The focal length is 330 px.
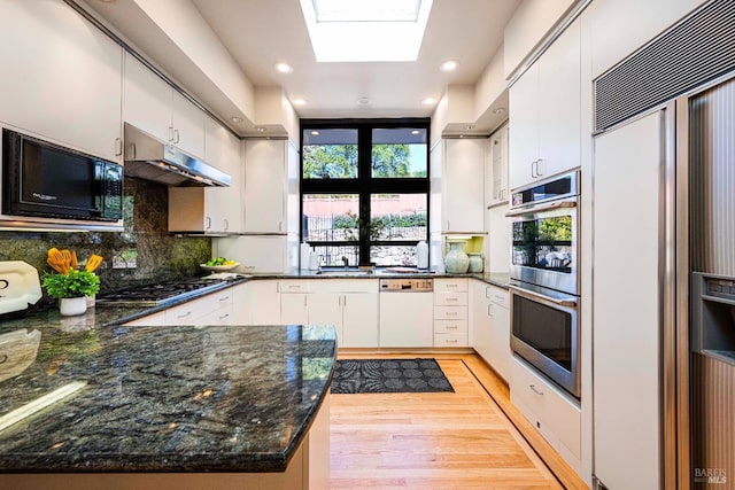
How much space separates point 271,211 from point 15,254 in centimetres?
233

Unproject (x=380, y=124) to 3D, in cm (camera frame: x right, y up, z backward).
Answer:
(18, 164, -448)

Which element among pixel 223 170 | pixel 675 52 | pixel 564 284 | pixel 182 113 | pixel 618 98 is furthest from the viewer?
pixel 223 170

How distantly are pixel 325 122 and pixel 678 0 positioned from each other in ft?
12.3

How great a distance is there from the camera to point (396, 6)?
9.21 feet

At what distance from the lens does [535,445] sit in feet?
6.68

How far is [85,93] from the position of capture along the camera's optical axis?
5.65 feet

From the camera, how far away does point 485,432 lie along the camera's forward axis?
7.20ft

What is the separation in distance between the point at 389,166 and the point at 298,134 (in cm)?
130

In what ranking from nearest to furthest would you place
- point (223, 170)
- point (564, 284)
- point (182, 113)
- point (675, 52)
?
point (675, 52) < point (564, 284) < point (182, 113) < point (223, 170)

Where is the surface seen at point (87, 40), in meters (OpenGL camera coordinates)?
(-1.47, 1.07, -1.73)

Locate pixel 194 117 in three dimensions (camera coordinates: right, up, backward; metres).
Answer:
(-1.49, 1.10, -2.85)

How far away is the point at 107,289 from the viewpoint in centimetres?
235

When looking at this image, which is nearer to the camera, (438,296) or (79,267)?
(79,267)

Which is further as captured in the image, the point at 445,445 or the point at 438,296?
the point at 438,296

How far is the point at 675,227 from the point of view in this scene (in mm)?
1176

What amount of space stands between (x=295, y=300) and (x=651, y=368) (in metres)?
3.08

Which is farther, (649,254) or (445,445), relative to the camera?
(445,445)

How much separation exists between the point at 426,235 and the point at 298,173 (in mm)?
1930

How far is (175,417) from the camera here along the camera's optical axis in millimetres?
636

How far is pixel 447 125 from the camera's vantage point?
143 inches

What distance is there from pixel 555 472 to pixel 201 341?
1.96m

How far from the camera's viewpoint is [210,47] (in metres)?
2.56
